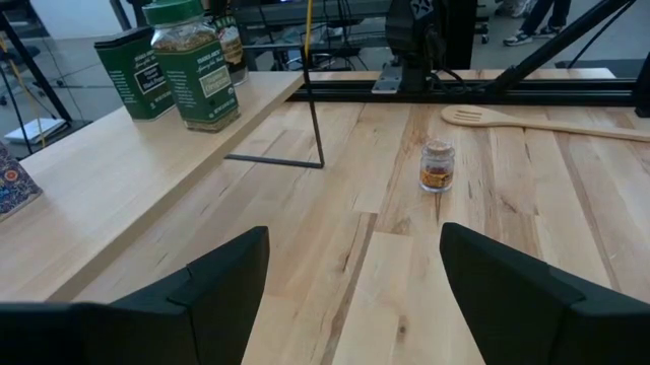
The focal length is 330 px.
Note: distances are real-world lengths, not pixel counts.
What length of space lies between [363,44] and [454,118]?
1727 mm

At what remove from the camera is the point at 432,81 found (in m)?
0.63

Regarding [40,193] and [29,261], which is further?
[40,193]

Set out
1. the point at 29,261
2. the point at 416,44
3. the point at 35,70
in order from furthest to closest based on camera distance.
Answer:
the point at 35,70, the point at 416,44, the point at 29,261

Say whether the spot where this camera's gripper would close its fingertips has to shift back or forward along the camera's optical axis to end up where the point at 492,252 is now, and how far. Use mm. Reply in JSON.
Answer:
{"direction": "back", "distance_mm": 30}

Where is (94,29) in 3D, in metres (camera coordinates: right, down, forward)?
(-3.135, -2.103, 4.378)

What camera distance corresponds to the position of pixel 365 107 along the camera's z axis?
650mm

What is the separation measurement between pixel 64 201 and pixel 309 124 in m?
0.43

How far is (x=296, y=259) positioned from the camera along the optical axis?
0.36 m

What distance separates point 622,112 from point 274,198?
0.56 metres

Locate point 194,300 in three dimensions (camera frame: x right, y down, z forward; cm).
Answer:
(-2.5, 2.2, 6.2)

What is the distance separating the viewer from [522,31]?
3041mm

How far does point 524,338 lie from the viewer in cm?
6.7

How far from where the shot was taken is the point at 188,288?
6.6cm

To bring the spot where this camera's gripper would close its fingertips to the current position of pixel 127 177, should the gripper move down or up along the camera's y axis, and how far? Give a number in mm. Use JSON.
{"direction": "up", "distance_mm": 25}

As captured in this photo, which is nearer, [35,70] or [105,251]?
[105,251]

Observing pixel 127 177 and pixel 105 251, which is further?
pixel 127 177

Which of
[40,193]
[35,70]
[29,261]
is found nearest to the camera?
[29,261]

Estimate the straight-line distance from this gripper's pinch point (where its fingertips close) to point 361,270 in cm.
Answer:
24.1

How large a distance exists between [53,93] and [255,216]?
3.01 m

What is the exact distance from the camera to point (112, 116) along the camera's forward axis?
37.3cm

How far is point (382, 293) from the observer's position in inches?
12.38

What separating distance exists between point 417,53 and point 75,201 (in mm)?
548

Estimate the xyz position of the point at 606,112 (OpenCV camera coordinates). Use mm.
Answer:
(448, -119, 522)

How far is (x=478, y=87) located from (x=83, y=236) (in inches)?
24.34

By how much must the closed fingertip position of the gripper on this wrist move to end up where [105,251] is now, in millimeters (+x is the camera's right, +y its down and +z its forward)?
(-145, 21, 88)

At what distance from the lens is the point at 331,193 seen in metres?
0.45
